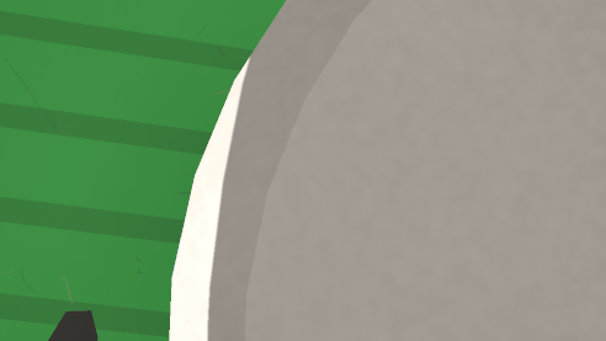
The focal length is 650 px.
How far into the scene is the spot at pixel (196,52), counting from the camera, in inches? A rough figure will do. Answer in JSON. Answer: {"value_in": 6}
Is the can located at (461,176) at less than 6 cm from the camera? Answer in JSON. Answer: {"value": true}
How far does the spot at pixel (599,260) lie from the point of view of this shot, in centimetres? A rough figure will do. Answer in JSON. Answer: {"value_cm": 3}
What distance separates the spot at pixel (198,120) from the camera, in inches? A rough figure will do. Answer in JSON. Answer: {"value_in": 6}
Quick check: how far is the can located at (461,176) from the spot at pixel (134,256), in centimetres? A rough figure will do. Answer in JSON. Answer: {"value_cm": 13}
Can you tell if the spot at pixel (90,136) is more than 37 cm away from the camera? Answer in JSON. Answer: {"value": false}
